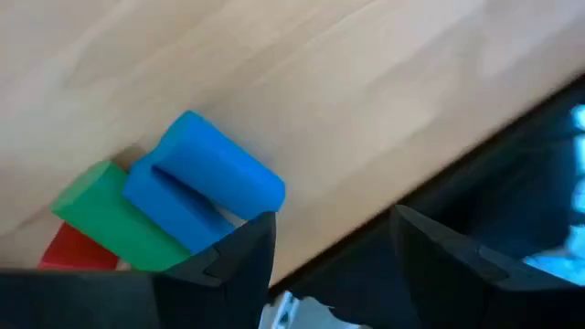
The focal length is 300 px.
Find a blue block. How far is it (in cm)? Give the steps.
Pixel: (196, 154)
Edge pixels: (206, 196), (236, 145)
Apparent span = sqrt((236 - 206)^2 + (196 - 145)^2) = 59 px
Physical span: about 2.8 cm
Depth = focal length * physical span / apparent span = 300 * 2.8 / 59 = 14.2 cm
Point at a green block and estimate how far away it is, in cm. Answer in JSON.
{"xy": [90, 205], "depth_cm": 12.9}
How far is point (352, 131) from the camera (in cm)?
18.8
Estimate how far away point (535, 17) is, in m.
0.189
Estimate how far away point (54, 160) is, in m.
0.142
